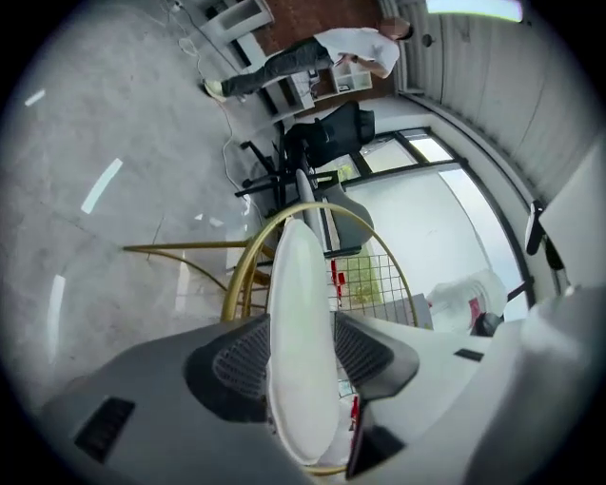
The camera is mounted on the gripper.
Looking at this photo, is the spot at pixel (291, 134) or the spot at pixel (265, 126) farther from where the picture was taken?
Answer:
The spot at pixel (265, 126)
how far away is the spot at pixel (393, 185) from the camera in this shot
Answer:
About 1.45 m
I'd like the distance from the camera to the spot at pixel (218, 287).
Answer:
About 0.57 m
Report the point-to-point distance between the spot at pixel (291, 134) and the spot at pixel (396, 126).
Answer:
About 1.99 m
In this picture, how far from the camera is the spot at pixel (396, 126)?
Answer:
About 1.60 m
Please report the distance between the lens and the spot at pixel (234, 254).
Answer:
About 0.71 m
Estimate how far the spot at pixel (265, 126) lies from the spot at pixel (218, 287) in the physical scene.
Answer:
About 1.99 m
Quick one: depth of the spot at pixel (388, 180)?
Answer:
About 1.48 m
